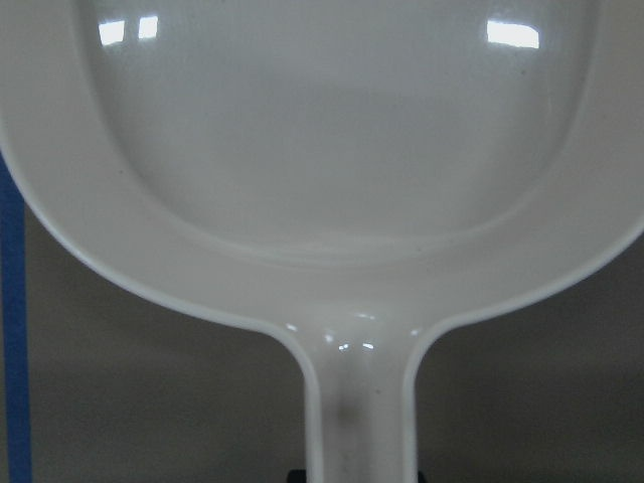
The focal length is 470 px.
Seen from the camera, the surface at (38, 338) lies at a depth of 199 mm.
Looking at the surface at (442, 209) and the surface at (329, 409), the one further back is the surface at (442, 209).
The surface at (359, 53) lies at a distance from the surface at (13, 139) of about 122 mm.
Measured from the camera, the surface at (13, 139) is 135 mm away.
